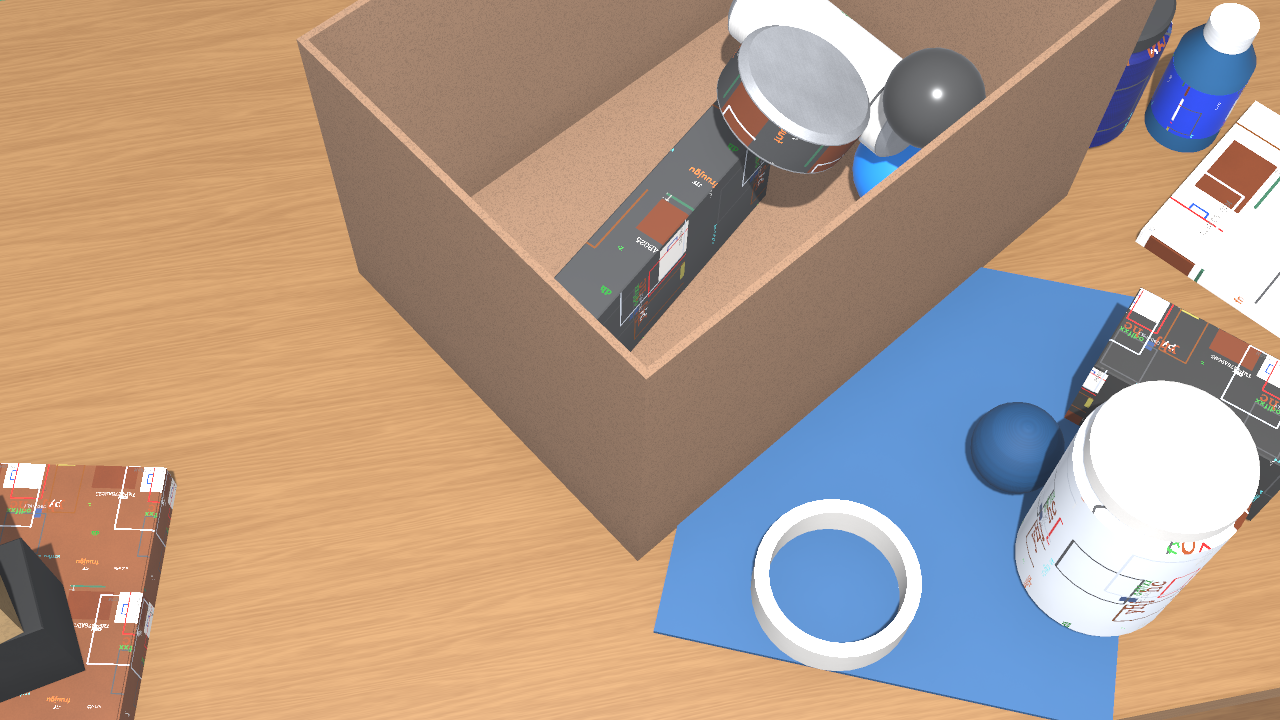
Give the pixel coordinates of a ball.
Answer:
(1017, 447)

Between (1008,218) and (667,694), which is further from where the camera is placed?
(1008,218)

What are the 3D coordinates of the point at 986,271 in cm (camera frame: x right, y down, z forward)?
(21.9, -5.6, 96.5)

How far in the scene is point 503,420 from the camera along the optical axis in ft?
2.980

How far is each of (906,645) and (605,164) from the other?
36.7cm

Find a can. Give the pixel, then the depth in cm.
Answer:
(793, 99), 84.2 cm

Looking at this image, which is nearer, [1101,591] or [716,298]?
[1101,591]

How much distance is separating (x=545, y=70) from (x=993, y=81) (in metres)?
0.287

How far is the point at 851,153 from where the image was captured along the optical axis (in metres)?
1.007

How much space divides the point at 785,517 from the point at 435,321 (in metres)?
0.232

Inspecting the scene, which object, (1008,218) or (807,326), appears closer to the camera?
(807,326)

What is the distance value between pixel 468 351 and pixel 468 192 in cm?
14.7

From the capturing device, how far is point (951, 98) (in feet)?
2.718

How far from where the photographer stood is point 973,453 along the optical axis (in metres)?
0.874

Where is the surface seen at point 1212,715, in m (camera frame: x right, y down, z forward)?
(0.671, 0.417, 1.789)

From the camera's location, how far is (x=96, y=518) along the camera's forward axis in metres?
0.849

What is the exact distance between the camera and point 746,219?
981 mm

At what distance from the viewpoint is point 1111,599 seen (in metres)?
0.797

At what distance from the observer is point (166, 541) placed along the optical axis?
870 mm
